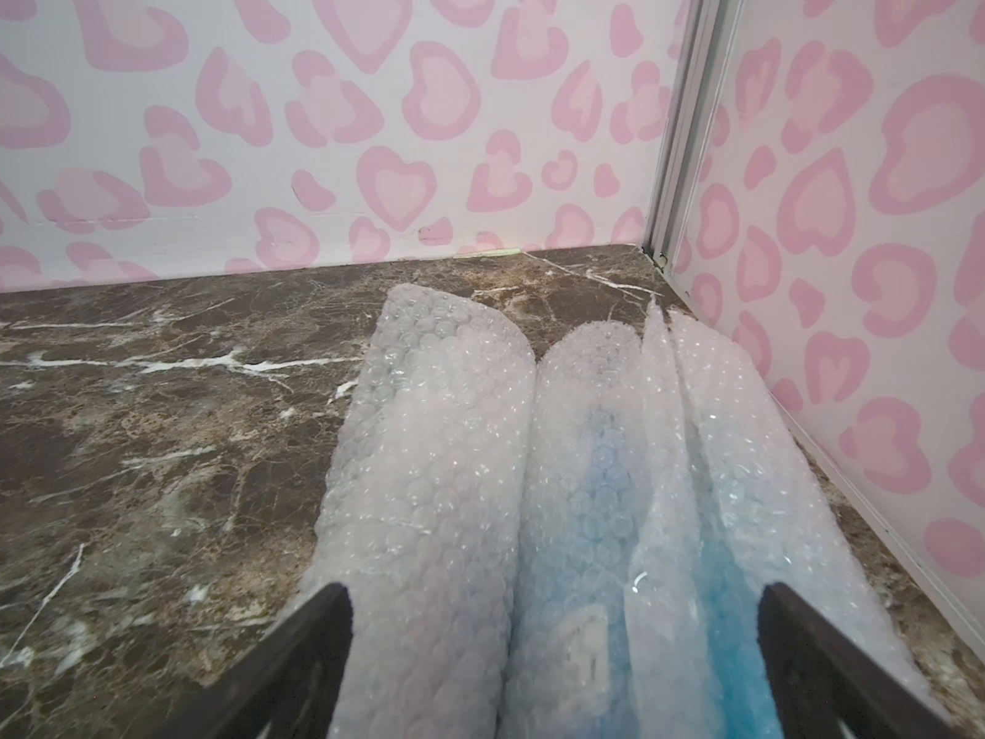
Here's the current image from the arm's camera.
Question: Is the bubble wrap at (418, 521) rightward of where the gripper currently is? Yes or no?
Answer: No

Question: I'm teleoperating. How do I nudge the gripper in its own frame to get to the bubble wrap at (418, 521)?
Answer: 5.1 cm left, 2.8 cm down, 5.1 cm forward

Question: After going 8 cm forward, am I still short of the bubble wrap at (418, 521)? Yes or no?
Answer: No

